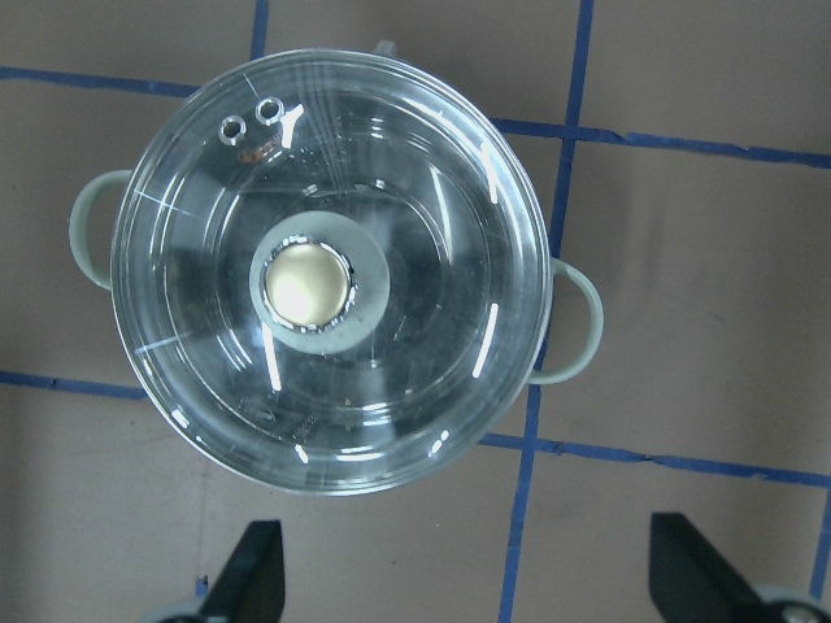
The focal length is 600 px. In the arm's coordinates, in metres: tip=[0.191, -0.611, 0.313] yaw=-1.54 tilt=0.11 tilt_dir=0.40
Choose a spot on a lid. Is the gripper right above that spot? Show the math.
Lid: pixel (333, 284)
Where the gripper would land: (453, 407)
Gap right in the image ≈ -0.054 m
Gap up in the image ≈ 0.070 m
Image right, in the arm's axes = (cos(yaw), sin(yaw)) = (cos(-1.54), sin(-1.54)) = (0.031, -1.000)
Image up, in the arm's axes = (-sin(yaw), cos(yaw)) = (1.000, 0.031)
Move = gap right × image right + gap up × image up = -0.054 × (0.031, -1.000) + 0.070 × (1.000, 0.031) = (0.068, 0.056) m
Goal = tip + move = (0.191, -0.611) + (0.068, 0.056) = (0.259, -0.555) m
Length of the move = √(0.068² + 0.056²) = 0.088 m
Lined up (within 0.02 m)? 0.088 ≥ 0.02, so no
